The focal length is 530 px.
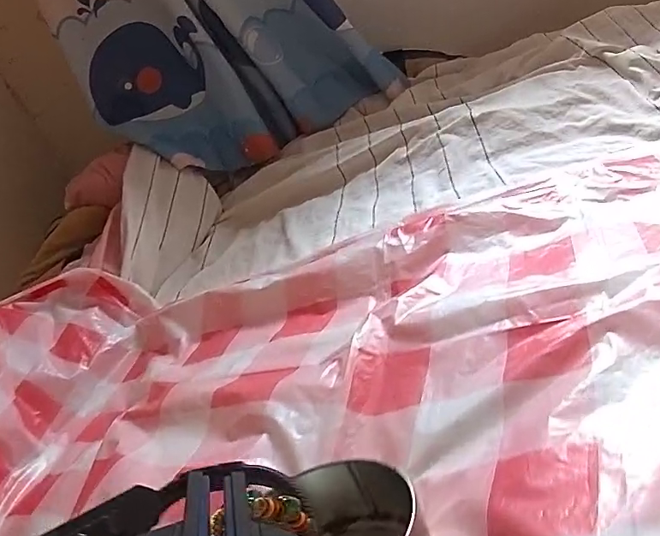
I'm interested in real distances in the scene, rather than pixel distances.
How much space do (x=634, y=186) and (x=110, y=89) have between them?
0.906m

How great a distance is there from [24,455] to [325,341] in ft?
1.117

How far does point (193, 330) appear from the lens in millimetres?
576

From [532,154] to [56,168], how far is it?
44.64 inches

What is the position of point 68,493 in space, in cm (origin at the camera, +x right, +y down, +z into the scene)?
(-21.5, 18.6, 37.1)

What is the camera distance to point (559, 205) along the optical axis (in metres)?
0.440

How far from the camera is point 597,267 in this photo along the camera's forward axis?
342mm

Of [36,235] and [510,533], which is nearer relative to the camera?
[510,533]

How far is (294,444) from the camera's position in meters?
0.324

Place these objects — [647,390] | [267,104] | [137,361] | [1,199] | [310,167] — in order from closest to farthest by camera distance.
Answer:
1. [647,390]
2. [137,361]
3. [310,167]
4. [267,104]
5. [1,199]

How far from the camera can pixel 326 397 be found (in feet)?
1.142

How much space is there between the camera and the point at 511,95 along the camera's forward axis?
0.698 m

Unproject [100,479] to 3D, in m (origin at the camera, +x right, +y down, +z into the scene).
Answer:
(-0.167, 0.154, 0.340)

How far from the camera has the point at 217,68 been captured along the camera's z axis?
888 mm

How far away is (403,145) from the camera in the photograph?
75.1cm

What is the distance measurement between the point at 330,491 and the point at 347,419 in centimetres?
7.8

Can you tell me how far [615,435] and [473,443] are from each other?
8.2 centimetres

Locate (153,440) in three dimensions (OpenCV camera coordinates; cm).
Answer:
(-13.8, 13.6, 38.5)

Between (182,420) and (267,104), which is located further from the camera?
(267,104)

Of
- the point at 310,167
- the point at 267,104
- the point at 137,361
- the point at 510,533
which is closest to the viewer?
the point at 510,533

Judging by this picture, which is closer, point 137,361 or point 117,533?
point 117,533

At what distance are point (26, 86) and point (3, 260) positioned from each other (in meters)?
0.494

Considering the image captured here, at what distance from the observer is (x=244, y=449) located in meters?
0.335
